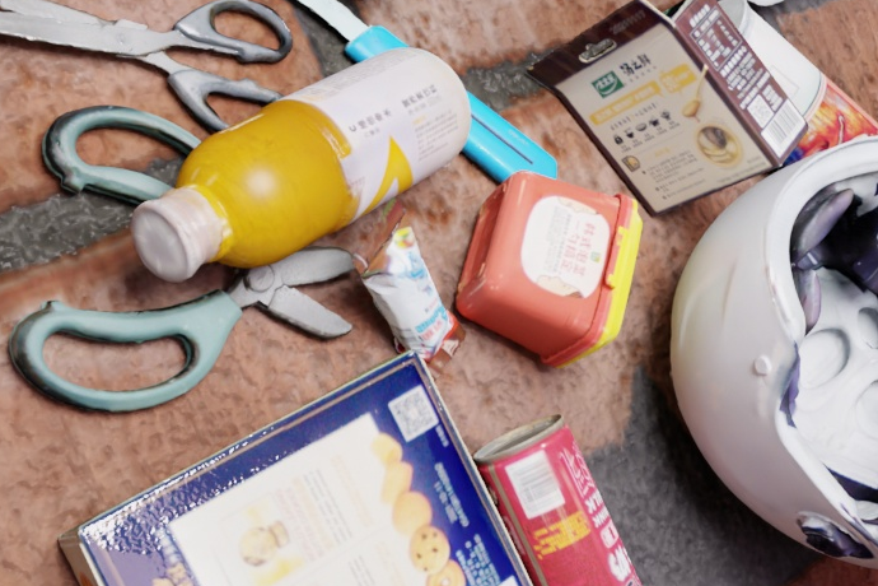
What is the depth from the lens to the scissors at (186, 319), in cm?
55.5
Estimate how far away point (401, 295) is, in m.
0.578
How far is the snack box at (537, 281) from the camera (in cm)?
63.6
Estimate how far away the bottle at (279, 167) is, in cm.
55.8
